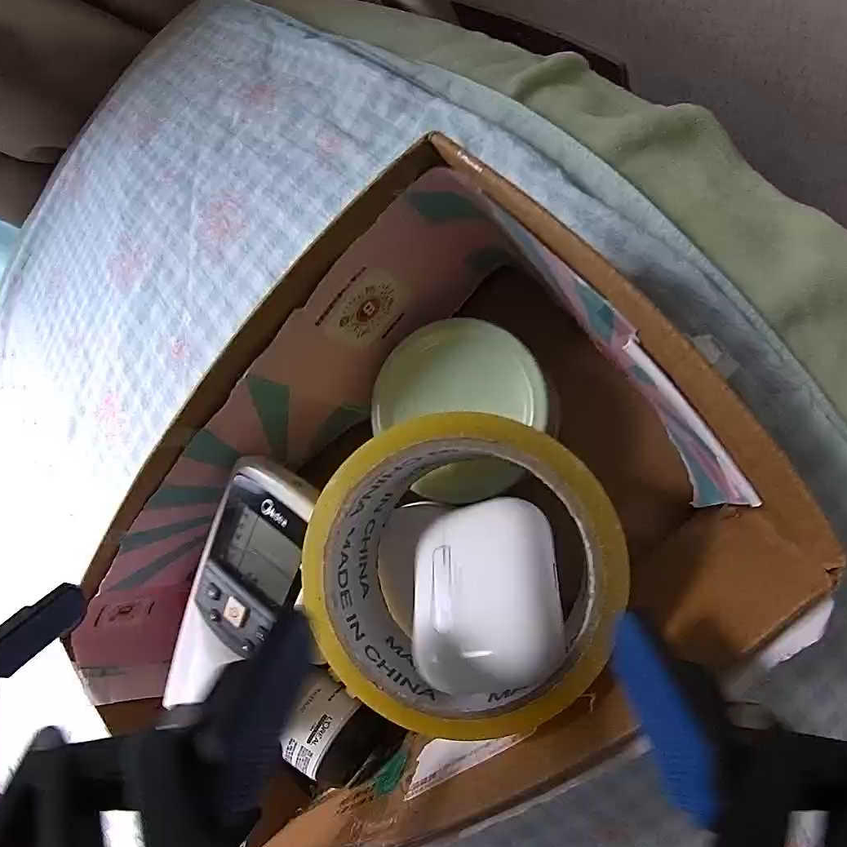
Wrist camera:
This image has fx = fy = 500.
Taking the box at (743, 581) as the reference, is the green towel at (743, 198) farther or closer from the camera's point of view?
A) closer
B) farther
B) farther

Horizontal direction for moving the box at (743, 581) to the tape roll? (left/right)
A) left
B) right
A) left

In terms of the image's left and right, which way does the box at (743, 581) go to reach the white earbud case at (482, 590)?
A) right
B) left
B) left

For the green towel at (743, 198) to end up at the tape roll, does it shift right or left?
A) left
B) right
A) left

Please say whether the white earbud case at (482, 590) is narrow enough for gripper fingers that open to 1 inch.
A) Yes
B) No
B) No

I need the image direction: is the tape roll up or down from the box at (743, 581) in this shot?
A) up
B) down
A) up

